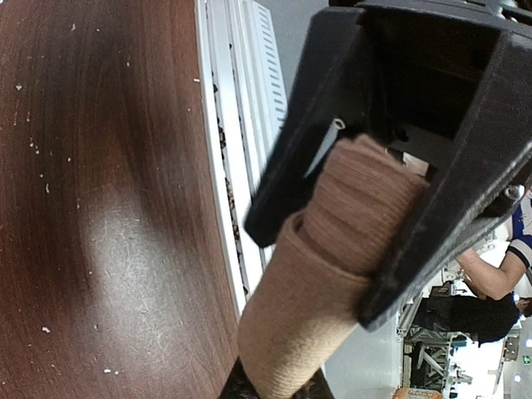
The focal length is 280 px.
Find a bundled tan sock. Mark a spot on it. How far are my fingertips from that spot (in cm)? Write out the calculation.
Where the fingertips would meet: at (276, 353), depth ≈ 9.3 cm
Bundled tan sock: at (298, 317), depth ≈ 6.5 cm
Ahead = object depth - fingertip depth = 6.5 - 9.3 = -2.8 cm
Right of the fingertips ≈ 0.5 cm
Down from the fingertips ≈ -2.6 cm
Straight-line distance = sqrt(ahead^2 + right^2 + down^2) = sqrt((-2.8)^2 + 0.5^2 + (-2.6)^2) = 3.9 cm
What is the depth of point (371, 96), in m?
0.090
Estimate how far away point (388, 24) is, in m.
0.069
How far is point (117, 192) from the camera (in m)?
0.170
